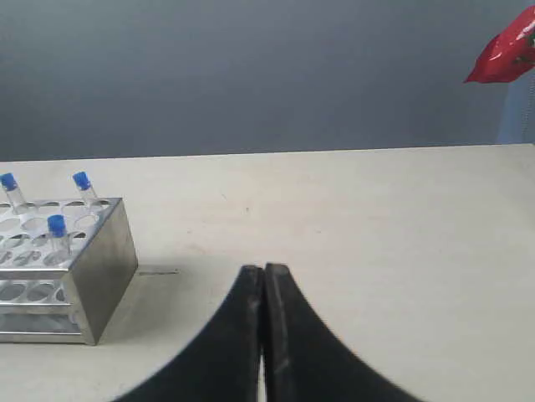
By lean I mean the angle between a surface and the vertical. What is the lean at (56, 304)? 4 deg
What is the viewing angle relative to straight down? 60 deg
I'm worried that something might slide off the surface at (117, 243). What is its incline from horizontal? 88 deg
